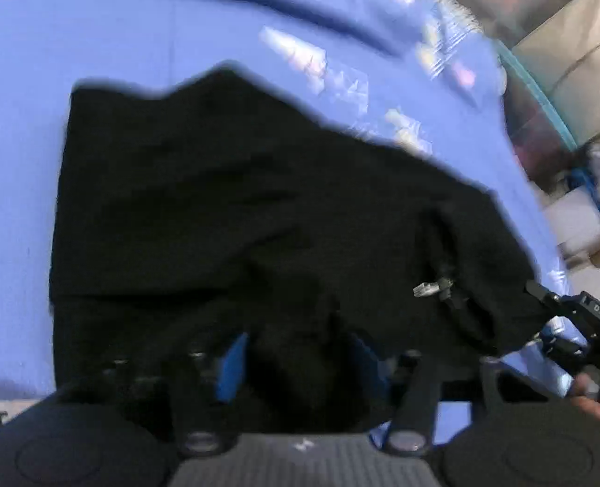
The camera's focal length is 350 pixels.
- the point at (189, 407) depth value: 0.069 m
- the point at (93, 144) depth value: 0.174 m
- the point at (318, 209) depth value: 0.220 m
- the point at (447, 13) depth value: 0.626 m
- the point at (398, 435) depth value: 0.059 m
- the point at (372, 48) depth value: 0.501 m
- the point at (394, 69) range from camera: 0.502 m
